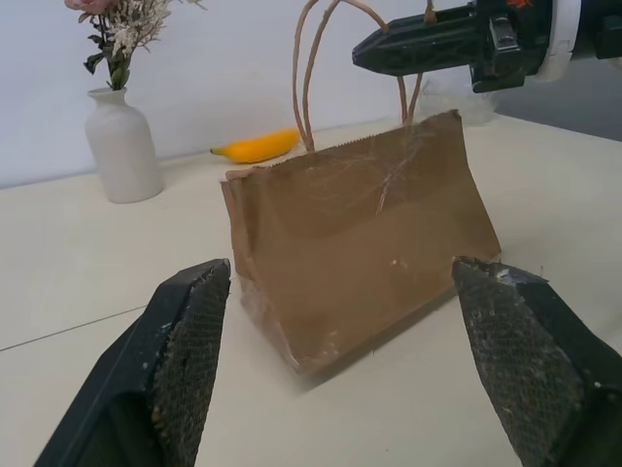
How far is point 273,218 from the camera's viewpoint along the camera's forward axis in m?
0.233

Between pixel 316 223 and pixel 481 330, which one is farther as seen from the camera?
pixel 316 223

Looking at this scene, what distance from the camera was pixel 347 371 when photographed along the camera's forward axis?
0.258 meters

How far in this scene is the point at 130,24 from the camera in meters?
0.413

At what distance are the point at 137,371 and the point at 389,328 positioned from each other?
250 millimetres

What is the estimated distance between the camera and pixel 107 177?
49.7cm

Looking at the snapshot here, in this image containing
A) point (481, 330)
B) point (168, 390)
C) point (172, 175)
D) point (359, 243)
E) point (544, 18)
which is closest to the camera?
point (168, 390)

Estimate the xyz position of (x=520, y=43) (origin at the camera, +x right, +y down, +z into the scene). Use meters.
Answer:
(0.111, -0.103, 0.203)

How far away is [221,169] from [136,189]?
142mm

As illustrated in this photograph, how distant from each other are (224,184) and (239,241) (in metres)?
0.036

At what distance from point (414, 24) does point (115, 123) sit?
0.397 m

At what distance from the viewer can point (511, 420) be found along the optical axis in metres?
0.075

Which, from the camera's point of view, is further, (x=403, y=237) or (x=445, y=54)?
(x=403, y=237)

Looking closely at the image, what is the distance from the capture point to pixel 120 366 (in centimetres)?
6.2

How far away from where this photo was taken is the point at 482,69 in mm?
220

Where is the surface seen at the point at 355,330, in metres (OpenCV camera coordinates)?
(0.028, 0.061, 0.250)

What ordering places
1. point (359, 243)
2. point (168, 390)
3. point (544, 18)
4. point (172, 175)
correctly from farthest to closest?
point (172, 175), point (359, 243), point (544, 18), point (168, 390)

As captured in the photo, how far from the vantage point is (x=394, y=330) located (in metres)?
0.288

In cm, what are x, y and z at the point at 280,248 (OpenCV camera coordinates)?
(-1.9, 0.7, 23.6)

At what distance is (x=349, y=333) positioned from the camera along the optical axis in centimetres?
24.8

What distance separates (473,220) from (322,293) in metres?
0.156
